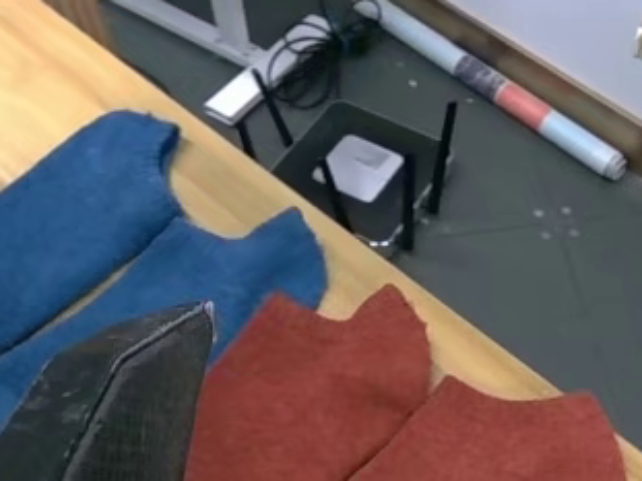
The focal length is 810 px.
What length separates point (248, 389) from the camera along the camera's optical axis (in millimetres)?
371

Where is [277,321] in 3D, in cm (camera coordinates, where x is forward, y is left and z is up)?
(39.3, 2.0, -3.9)

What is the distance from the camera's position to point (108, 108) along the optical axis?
497 millimetres

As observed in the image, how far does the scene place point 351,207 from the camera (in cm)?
125.5

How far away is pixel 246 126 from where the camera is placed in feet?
4.634

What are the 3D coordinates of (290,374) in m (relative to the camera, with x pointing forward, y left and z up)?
(0.374, 0.013, -0.061)

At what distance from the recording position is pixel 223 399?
1.212 ft

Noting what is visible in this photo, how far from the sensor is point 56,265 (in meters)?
0.420

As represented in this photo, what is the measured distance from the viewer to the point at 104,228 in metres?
0.435

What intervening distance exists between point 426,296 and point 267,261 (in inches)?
3.27

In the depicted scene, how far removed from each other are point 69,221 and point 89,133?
0.066 meters

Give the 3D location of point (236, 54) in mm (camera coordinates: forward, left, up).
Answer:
(1467, 147, 332)

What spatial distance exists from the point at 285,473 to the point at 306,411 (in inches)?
1.15

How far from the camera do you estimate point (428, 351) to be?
1.245 ft

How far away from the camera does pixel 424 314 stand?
1.288 feet

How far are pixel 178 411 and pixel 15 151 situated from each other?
42.1 centimetres

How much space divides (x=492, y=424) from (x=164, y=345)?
288 millimetres
